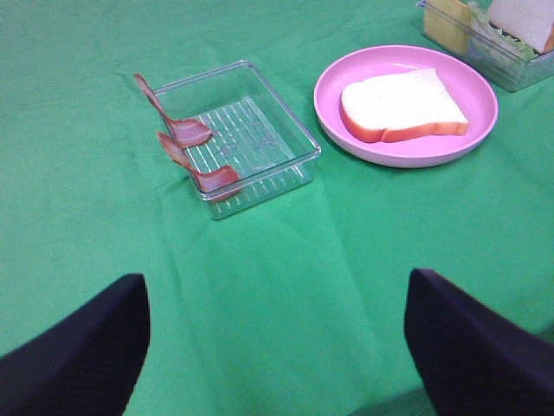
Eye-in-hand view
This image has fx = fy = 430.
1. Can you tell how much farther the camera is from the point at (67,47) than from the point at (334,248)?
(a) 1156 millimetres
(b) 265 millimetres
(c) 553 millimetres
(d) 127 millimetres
(b) 265 millimetres
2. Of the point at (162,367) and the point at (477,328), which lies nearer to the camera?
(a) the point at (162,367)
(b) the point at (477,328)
(b) the point at (477,328)
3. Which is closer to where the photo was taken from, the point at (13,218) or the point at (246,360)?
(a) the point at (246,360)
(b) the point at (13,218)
(a) the point at (246,360)
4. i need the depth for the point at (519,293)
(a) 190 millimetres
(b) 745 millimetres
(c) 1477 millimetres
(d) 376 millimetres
(d) 376 millimetres
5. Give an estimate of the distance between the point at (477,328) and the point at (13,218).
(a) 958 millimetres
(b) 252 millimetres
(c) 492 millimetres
(c) 492 millimetres
